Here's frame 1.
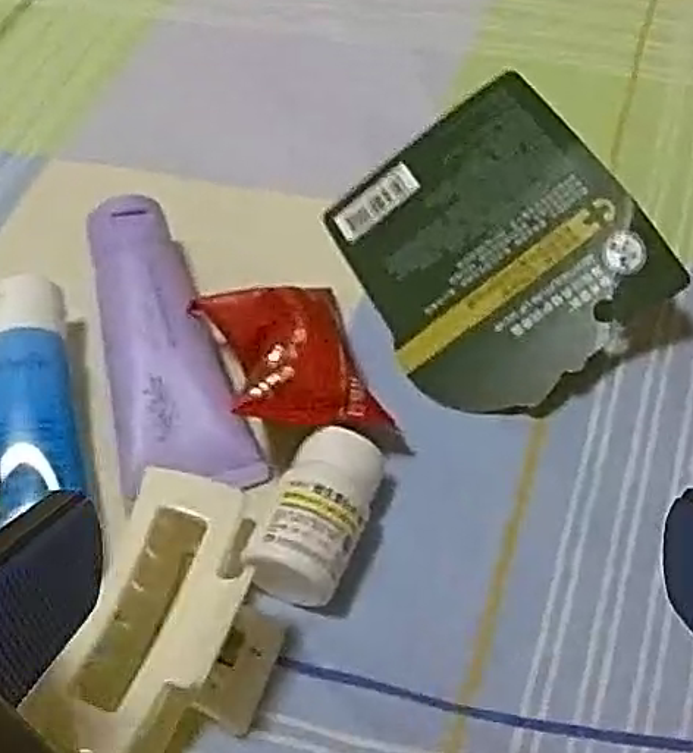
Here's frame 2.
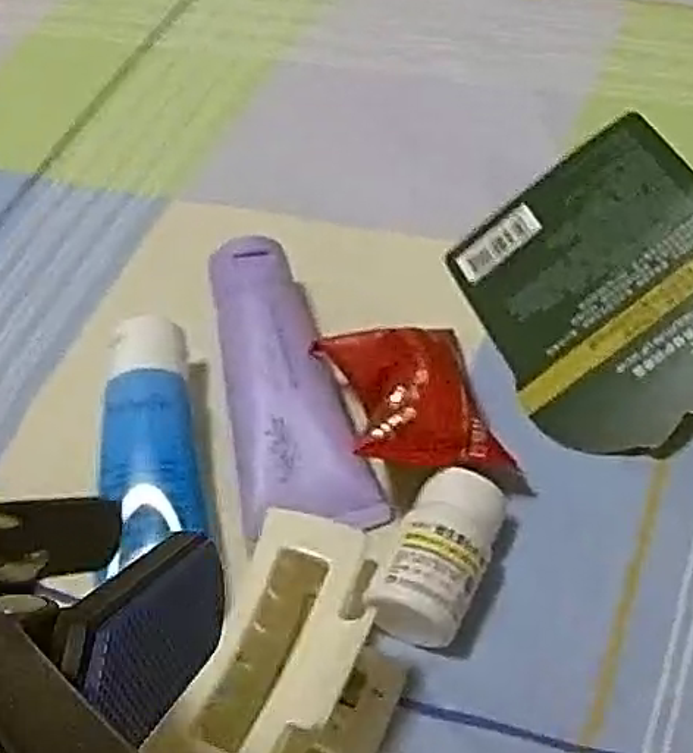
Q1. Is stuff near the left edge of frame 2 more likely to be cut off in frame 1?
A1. Yes

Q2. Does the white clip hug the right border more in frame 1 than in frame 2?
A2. No

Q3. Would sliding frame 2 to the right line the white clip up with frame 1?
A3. No

